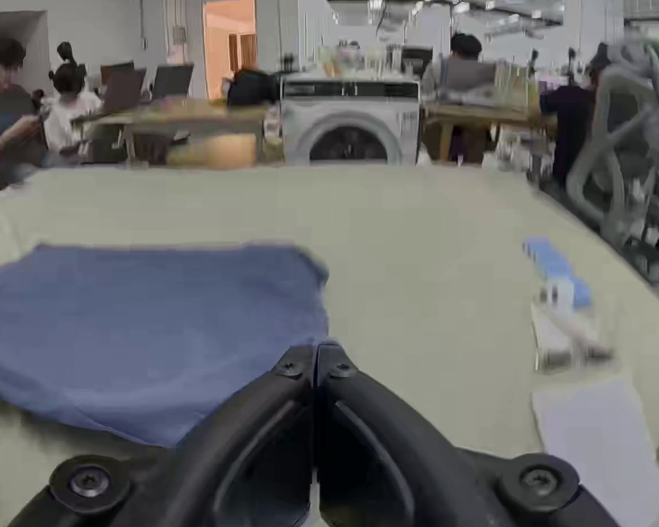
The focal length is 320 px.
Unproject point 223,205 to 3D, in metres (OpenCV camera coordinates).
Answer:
(-0.254, -0.135, 0.739)

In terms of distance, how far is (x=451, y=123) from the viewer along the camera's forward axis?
122.3cm

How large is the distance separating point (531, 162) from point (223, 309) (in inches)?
53.07

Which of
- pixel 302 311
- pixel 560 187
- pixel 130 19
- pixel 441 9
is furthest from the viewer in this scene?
pixel 441 9

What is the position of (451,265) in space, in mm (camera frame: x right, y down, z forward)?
(207, 8, 529)

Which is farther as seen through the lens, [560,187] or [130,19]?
[130,19]

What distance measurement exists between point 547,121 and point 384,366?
4.159 feet

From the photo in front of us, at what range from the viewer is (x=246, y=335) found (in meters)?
0.388

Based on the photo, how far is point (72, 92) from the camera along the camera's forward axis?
138.6 cm

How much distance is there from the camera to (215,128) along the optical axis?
119.8cm

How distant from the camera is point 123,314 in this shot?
402 millimetres

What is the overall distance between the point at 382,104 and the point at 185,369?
3.944 ft

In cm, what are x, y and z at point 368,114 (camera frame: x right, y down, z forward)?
(16.7, -60.1, 121.4)

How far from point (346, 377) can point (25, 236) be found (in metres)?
0.893

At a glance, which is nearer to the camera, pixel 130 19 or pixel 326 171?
pixel 326 171

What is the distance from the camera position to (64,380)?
0.287m

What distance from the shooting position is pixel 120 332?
0.372m

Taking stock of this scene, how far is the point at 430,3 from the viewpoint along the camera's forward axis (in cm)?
501.2

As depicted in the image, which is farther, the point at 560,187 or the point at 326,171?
the point at 560,187

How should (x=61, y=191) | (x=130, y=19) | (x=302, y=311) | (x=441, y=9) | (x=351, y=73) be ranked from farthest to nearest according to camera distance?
1. (x=441, y=9)
2. (x=130, y=19)
3. (x=351, y=73)
4. (x=61, y=191)
5. (x=302, y=311)

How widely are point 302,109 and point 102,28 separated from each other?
508.8cm

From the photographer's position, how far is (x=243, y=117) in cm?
110.9

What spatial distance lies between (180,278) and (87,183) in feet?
2.579
